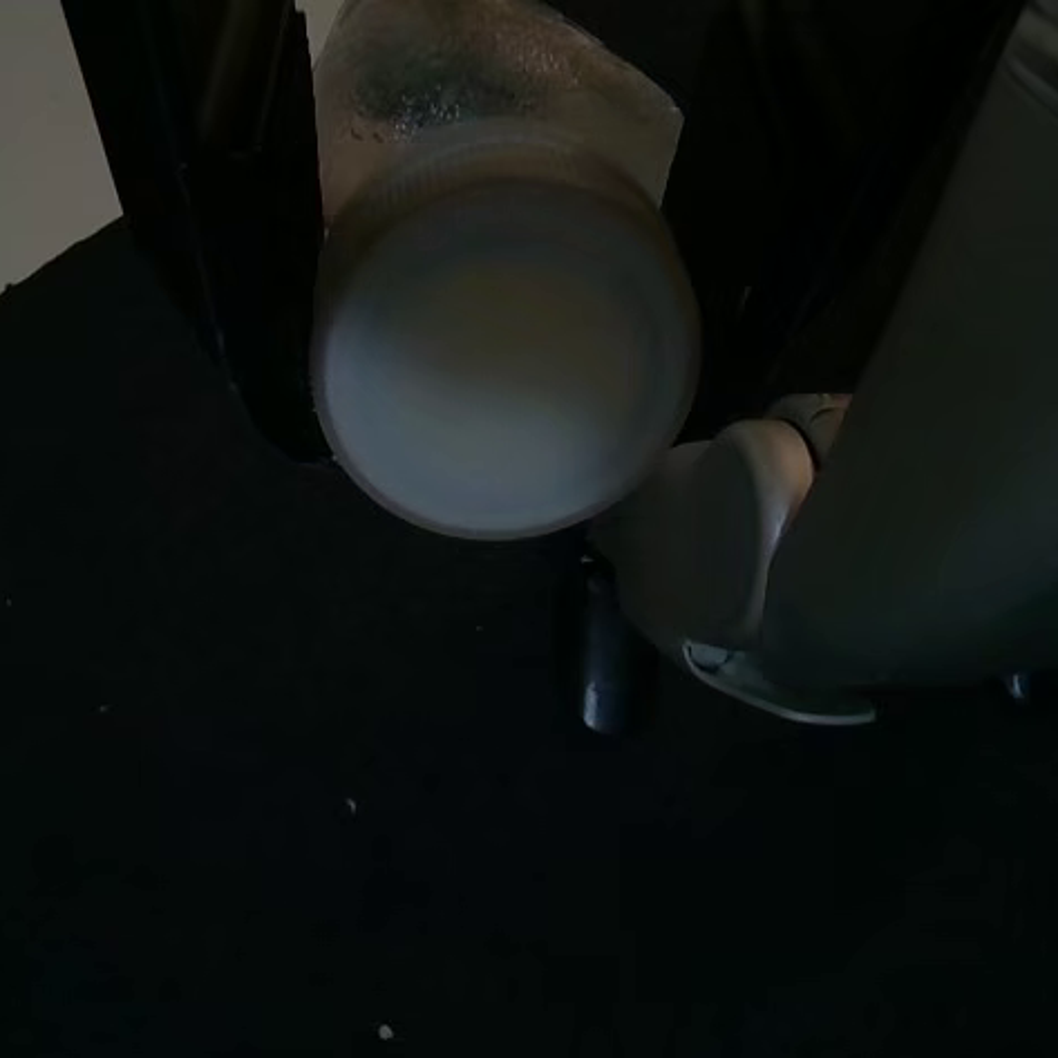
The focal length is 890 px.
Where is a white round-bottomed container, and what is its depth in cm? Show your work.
Pixel: (506, 361)
Opposite edges: (318, 270), (685, 270)
Size in pixels = 685 − 318 = 367 px
Actual size ≈ 3.1 cm
Distance = focal length × actual size / size in pixels = 890 × 3.1 / 367 = 7.5 cm
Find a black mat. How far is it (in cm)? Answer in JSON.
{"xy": [139, 741], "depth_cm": 55.8}
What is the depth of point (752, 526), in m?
0.26
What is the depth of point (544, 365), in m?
0.08
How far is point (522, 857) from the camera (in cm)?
52.1
